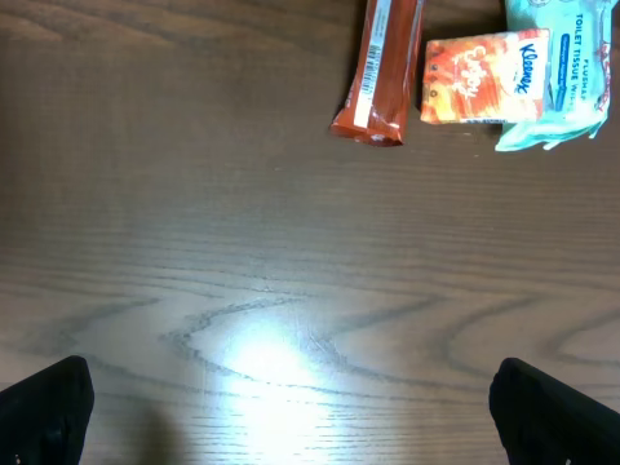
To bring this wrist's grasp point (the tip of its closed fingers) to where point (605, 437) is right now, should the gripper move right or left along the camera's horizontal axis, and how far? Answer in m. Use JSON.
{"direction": "right", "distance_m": 0.049}

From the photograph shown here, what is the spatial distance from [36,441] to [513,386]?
0.312 feet

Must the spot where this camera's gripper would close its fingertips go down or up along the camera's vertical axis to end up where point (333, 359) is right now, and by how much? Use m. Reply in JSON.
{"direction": "down", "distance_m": 0.068}

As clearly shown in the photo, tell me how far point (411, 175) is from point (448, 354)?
0.493ft

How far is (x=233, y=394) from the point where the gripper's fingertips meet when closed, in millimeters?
260

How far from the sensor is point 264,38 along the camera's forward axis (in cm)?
29.2

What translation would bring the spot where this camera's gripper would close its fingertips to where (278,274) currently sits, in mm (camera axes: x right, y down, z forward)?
(-19, -2, 225)

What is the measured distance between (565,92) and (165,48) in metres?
0.265

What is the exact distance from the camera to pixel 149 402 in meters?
0.323

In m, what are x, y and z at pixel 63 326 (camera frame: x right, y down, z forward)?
(-0.186, 0.071, 0.306)

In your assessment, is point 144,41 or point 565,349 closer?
point 144,41

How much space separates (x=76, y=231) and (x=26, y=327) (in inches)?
3.31

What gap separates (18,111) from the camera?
279 mm

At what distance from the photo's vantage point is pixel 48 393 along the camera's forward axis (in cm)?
7.8

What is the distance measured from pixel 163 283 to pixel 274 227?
93 mm

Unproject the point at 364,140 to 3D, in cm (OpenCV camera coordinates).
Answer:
(3.8, -6.6, 30.1)

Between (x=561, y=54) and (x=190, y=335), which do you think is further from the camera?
(x=190, y=335)

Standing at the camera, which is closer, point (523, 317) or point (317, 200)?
point (317, 200)

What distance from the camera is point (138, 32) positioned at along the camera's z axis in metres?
0.281

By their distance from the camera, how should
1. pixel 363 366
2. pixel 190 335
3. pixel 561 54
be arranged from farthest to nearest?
pixel 363 366 → pixel 190 335 → pixel 561 54

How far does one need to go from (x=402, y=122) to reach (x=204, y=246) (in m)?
0.166

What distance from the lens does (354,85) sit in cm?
28.3

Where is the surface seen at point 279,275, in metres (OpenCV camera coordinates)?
(-0.024, 0.033, 0.320)

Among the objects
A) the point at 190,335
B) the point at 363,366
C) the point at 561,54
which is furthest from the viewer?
the point at 363,366

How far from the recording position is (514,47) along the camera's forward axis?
10.48 inches

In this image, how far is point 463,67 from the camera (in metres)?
0.278

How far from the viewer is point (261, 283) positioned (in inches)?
12.56
